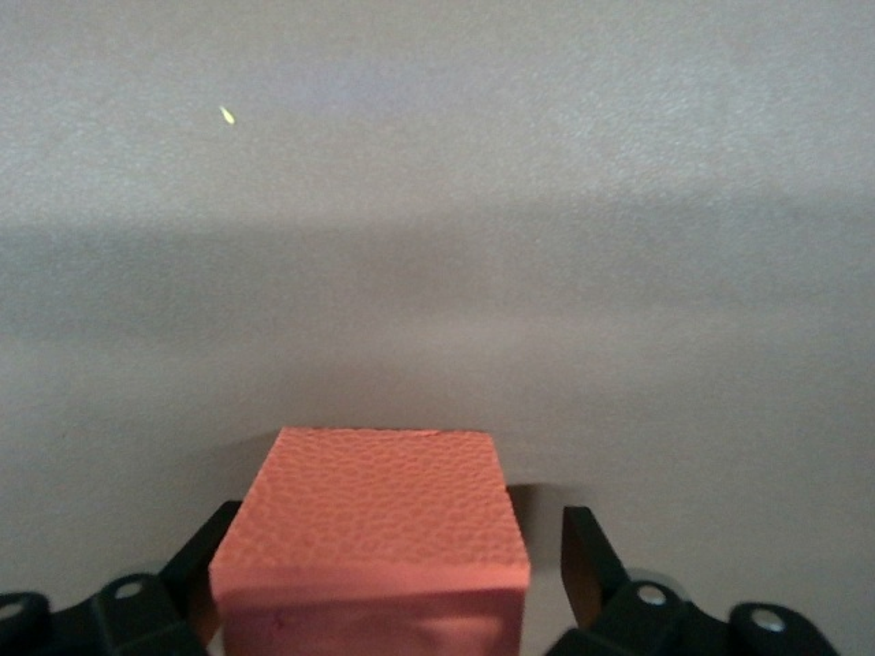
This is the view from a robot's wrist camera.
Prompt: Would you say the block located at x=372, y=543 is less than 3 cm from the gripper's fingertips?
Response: No

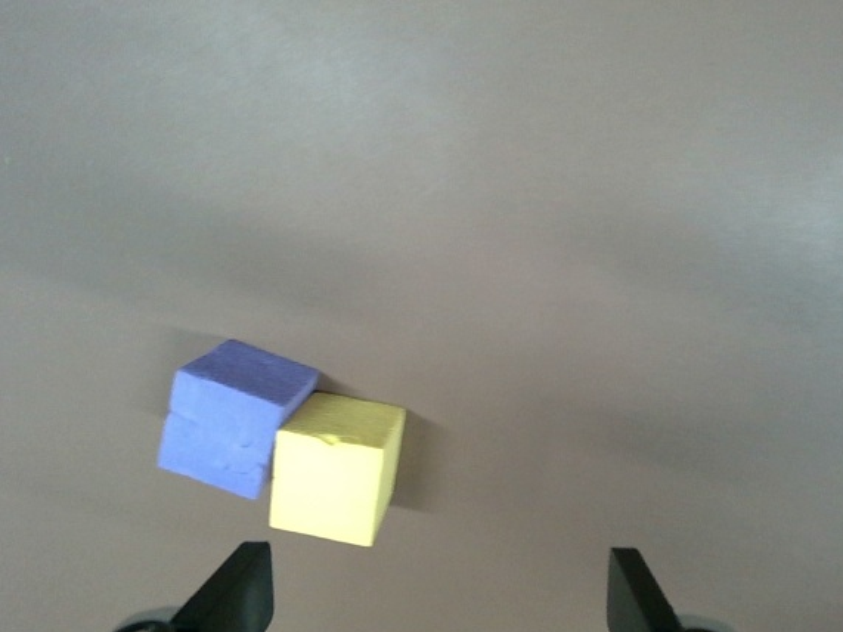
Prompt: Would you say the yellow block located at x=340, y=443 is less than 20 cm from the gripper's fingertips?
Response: Yes

